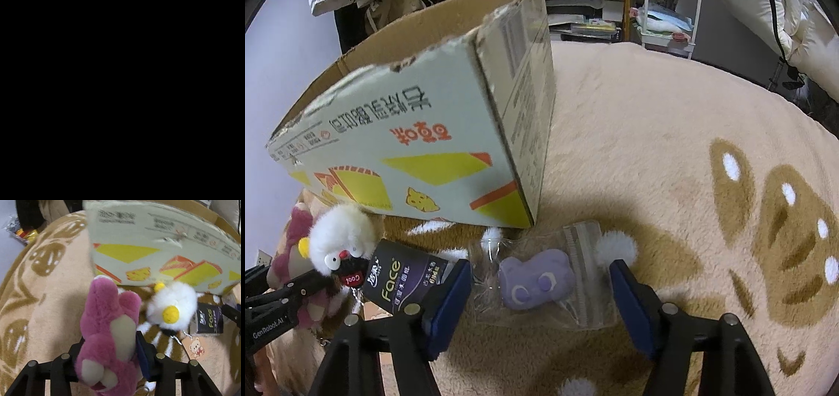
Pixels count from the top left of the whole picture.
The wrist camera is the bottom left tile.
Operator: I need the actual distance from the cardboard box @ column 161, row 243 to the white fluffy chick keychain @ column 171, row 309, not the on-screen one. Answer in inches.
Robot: approximately 2.3 in
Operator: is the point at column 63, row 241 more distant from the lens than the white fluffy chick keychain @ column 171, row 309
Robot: yes
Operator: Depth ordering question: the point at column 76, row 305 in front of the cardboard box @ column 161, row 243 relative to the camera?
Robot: no
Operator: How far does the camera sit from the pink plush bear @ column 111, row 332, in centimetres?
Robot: approximately 8.9 cm
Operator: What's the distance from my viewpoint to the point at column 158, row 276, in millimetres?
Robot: approximately 133 mm
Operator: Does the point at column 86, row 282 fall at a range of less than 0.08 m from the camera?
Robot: no
